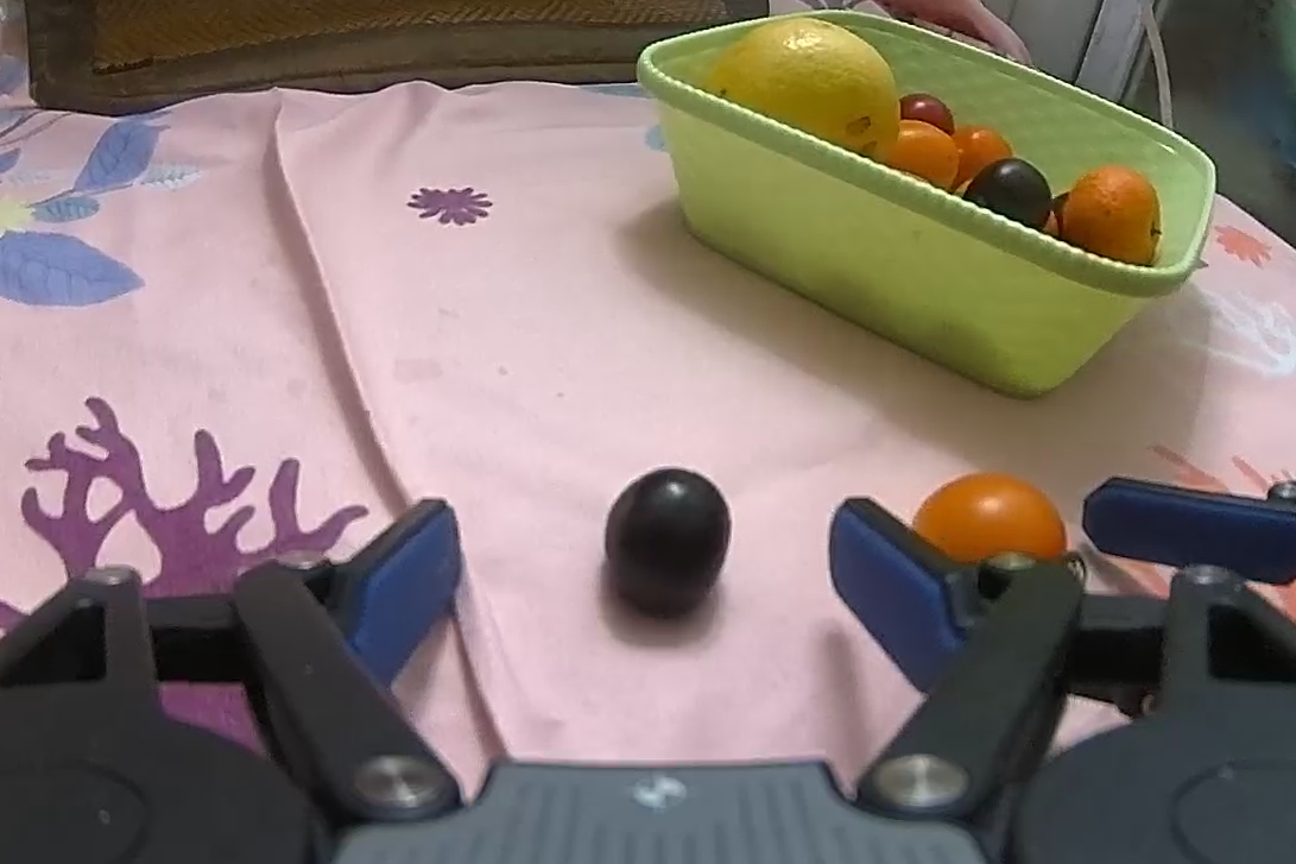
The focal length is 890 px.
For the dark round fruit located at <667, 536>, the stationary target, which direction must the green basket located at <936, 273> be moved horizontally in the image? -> left
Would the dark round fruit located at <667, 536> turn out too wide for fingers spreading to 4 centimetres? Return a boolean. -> false
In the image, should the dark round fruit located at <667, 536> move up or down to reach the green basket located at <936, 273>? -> up
